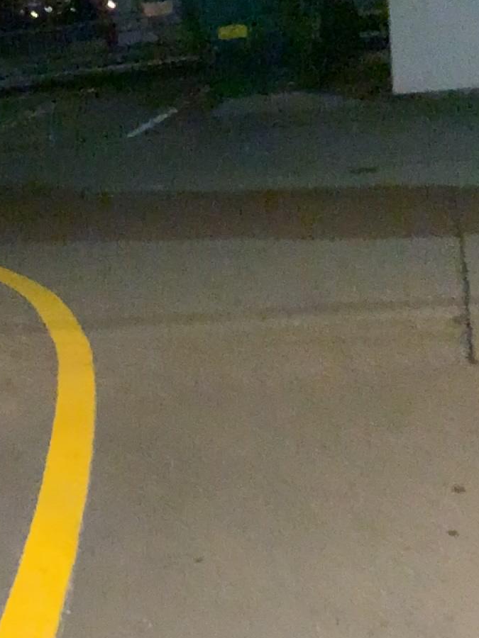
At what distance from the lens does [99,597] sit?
2.84 meters

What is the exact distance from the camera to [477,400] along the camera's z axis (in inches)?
153

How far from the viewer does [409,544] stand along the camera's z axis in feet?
9.62

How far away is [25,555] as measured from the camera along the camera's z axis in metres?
3.11

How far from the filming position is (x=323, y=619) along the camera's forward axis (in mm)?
2631

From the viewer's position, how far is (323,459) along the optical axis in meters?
3.53

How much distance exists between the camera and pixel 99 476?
3600 mm
